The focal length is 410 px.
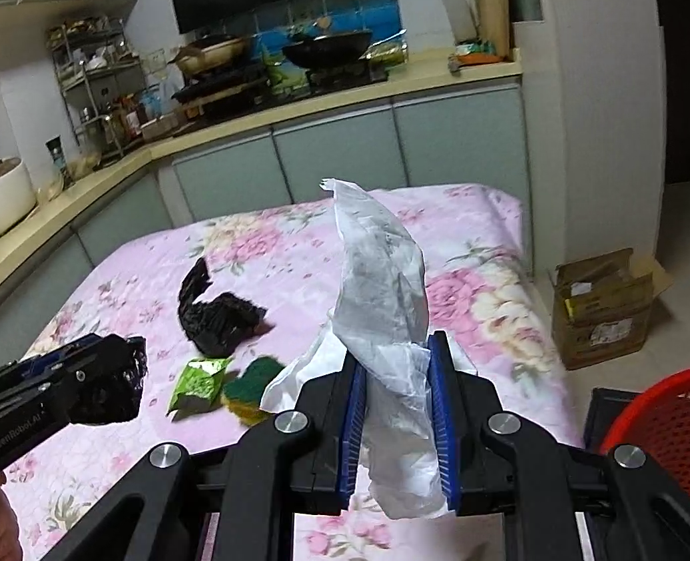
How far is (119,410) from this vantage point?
201 millimetres

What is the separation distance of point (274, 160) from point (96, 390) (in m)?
1.081

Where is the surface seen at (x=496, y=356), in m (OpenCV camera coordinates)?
(0.108, 0.056, 0.279)

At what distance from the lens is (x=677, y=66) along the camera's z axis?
1.297m

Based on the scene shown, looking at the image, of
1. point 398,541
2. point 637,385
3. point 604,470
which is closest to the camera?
point 604,470

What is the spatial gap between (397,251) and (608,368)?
1125 millimetres

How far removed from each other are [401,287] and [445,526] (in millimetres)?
155

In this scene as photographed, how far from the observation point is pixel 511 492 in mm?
63

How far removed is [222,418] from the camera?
30.7 cm

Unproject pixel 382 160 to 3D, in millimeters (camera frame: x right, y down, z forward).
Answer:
(106, -349, 1156)

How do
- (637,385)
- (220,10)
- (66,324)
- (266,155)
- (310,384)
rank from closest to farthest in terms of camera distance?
(310,384), (66,324), (637,385), (266,155), (220,10)

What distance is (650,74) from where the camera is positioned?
2.244 ft

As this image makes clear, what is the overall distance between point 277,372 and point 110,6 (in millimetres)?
1774

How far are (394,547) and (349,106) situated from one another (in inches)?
43.39

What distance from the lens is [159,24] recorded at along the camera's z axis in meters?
1.404

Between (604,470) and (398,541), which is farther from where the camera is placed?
(398,541)

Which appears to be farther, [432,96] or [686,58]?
[686,58]

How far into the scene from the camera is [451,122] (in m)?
1.076

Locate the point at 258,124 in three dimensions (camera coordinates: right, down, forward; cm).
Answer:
(-26.6, -45.2, 113.1)

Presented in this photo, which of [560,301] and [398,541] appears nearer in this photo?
[398,541]

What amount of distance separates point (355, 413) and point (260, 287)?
14.85 inches

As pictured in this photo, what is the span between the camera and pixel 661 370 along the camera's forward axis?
869 millimetres

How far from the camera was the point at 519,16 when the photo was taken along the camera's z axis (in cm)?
87.2
